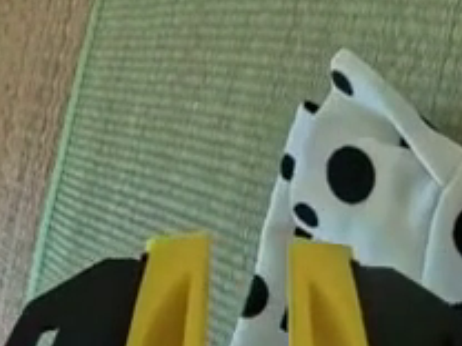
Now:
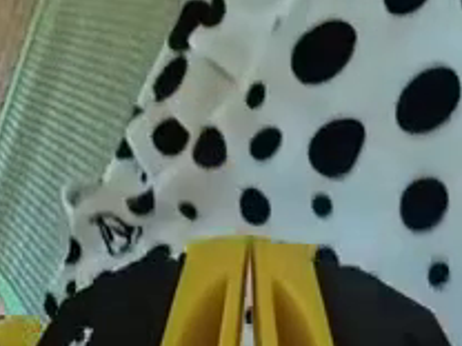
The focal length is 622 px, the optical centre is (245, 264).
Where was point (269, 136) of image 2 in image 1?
out of view
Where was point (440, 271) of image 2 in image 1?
out of view
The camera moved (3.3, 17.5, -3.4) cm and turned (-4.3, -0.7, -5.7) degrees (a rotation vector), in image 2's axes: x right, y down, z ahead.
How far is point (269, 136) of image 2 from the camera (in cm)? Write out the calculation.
In image 1: out of view, so can't triangulate
Estimated depth: about 30.2 cm
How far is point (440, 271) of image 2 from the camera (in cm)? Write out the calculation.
In image 1: out of view, so can't triangulate
Estimated depth: about 23.1 cm
